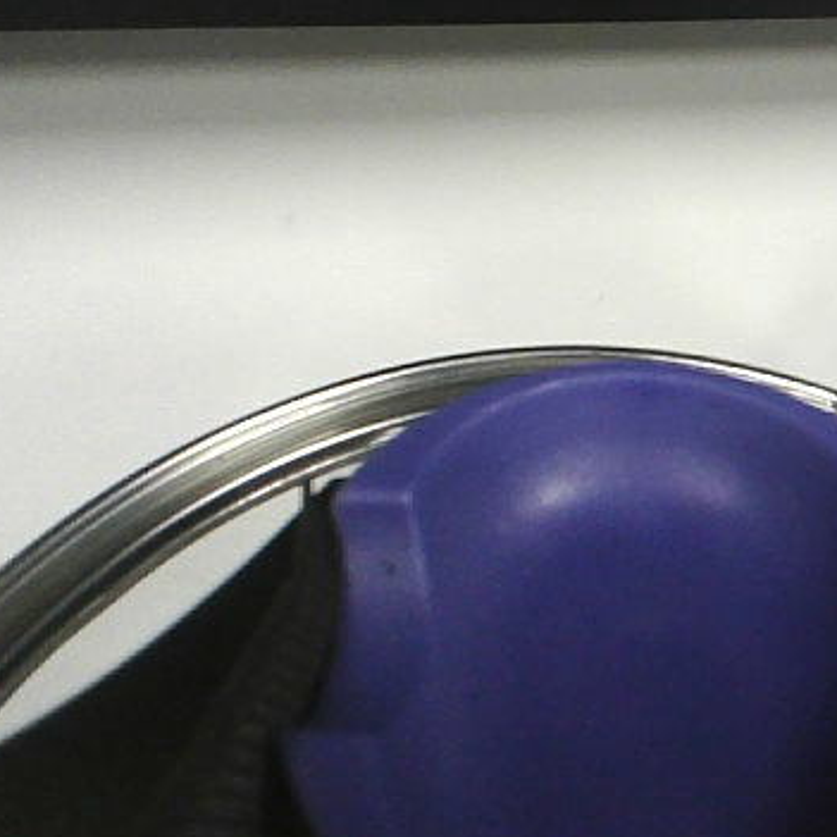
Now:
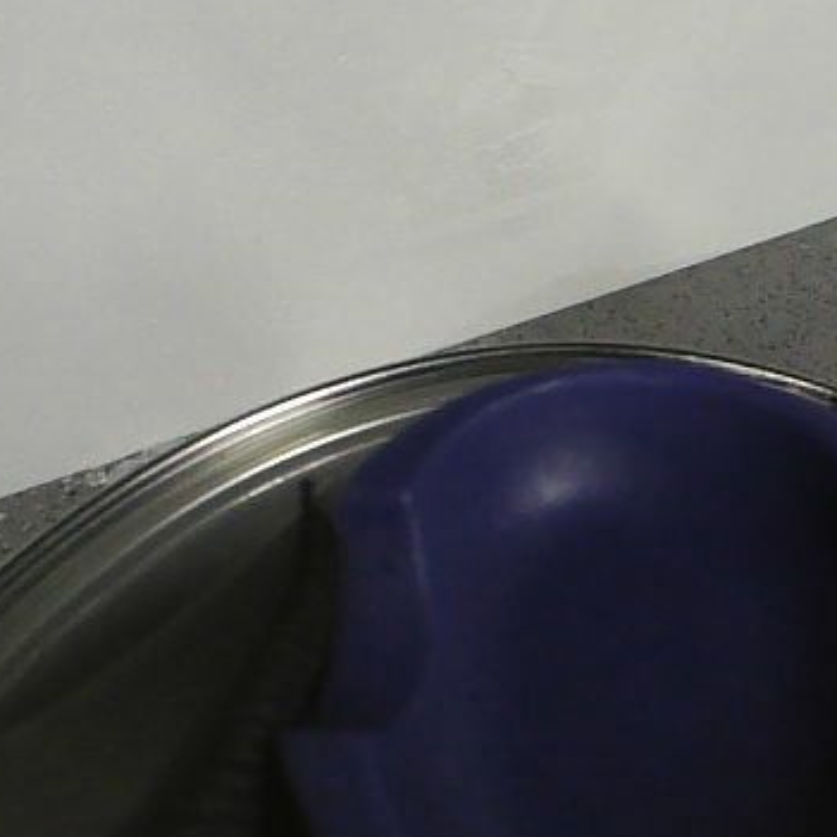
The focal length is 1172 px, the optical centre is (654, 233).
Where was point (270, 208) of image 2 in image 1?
hidden
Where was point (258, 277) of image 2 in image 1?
hidden
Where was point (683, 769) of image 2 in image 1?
moved
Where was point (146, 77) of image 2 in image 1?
hidden
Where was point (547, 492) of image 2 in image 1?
moved
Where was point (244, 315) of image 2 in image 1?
hidden
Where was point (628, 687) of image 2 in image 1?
moved
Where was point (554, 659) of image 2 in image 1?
moved
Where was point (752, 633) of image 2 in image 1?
moved
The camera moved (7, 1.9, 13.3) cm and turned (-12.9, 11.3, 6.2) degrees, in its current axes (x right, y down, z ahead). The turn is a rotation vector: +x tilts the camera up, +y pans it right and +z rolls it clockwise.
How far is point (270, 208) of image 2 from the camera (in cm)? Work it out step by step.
Same point in image 1: hidden, so can't triangulate
Depth: about 36.3 cm
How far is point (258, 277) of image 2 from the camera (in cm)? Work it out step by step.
Same point in image 1: hidden, so can't triangulate
Depth: about 37.4 cm
